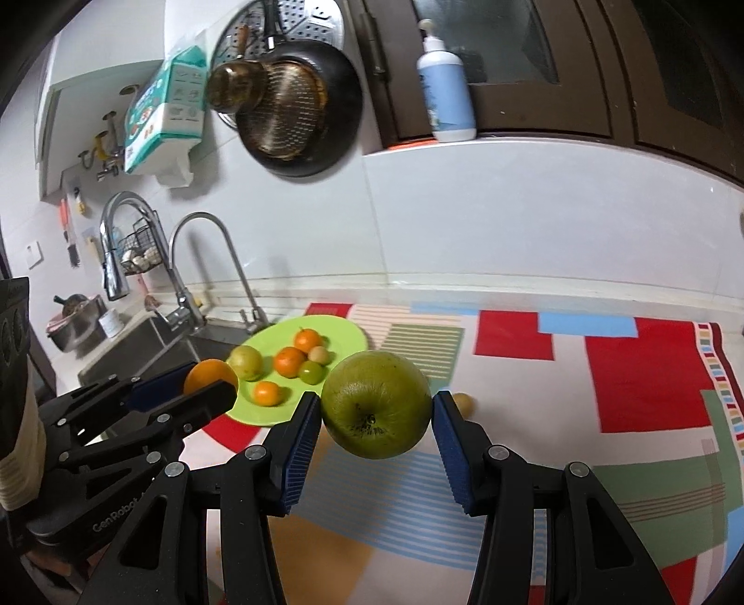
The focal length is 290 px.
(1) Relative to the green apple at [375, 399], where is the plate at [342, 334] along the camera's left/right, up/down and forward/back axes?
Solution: 0.047 m to the left, then 0.009 m up, then 0.299 m forward
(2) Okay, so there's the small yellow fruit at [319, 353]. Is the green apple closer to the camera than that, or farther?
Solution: closer
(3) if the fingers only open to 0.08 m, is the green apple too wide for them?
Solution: no
